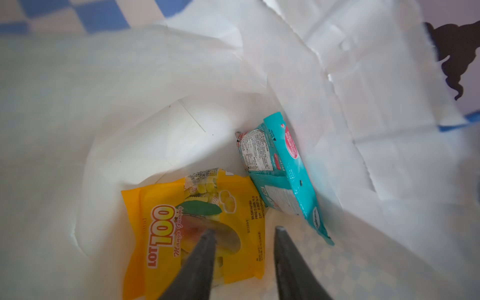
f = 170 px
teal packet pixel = column 285, row 169
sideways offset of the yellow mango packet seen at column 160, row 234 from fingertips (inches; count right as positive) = -4.1
